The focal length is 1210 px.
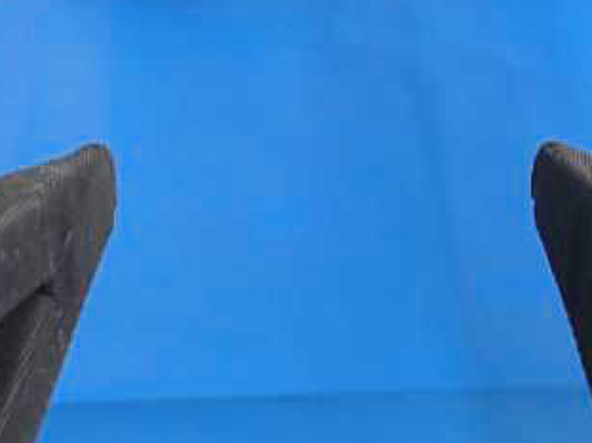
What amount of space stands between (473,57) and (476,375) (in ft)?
0.641

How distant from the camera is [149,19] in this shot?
62.6 centimetres

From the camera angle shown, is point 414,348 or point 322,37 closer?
point 414,348

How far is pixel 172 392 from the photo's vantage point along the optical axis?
482mm

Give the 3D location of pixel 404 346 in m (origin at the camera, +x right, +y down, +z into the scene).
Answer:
(0.045, 0.051, 0.503)

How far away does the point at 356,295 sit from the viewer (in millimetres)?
519

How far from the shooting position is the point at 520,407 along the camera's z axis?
487 mm

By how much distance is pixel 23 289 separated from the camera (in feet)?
0.444

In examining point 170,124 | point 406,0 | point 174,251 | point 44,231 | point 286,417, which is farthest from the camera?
point 406,0

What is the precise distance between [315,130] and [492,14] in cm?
13.6

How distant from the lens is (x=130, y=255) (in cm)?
52.6

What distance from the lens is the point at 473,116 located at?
1.952ft

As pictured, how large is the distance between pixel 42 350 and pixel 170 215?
399 mm

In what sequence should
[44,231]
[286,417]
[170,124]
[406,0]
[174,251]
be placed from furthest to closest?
1. [406,0]
2. [170,124]
3. [174,251]
4. [286,417]
5. [44,231]

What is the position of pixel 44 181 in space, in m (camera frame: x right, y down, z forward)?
(-0.029, -0.005, 0.142)

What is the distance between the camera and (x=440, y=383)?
0.493m

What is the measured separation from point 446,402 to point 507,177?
0.130 m

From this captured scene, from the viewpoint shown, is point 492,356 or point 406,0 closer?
point 492,356

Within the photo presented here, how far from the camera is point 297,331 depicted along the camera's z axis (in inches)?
19.88

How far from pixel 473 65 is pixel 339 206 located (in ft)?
0.405

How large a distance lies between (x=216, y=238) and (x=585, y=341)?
0.395 metres

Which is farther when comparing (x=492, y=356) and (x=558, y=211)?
(x=492, y=356)

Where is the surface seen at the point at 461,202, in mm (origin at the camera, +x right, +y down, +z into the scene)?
(76, -9, 558)
